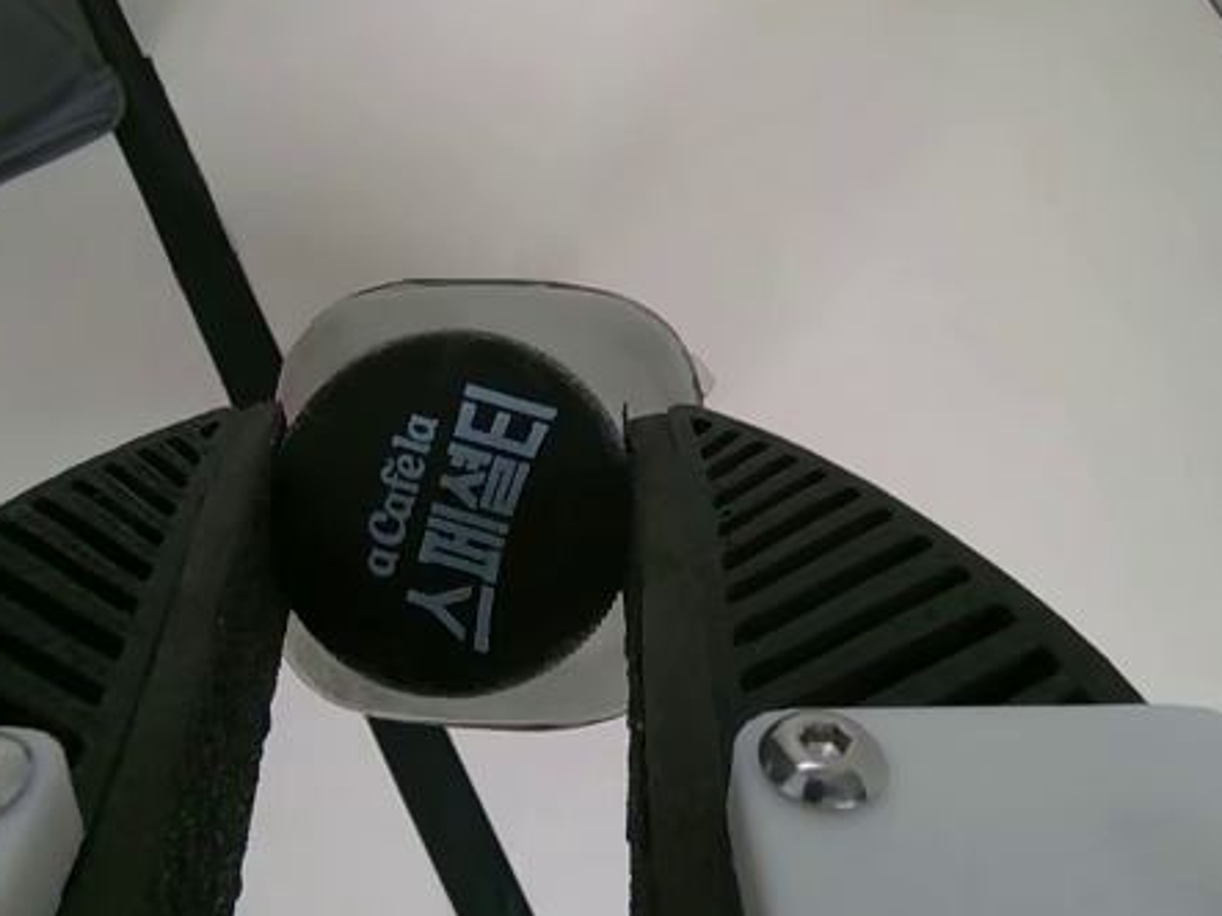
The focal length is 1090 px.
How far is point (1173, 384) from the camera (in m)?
0.30
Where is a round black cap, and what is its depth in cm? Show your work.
Position in the image: (453, 492)
Opposite edges: (452, 332), (452, 693)
Size in pixels = 693 − 332 = 361 px
Real size ≈ 3.7 cm
Depth = focal length × real size / size in pixels = 1090 × 3.7 / 361 = 11.2 cm
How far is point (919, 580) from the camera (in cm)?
8.6
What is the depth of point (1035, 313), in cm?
30.8
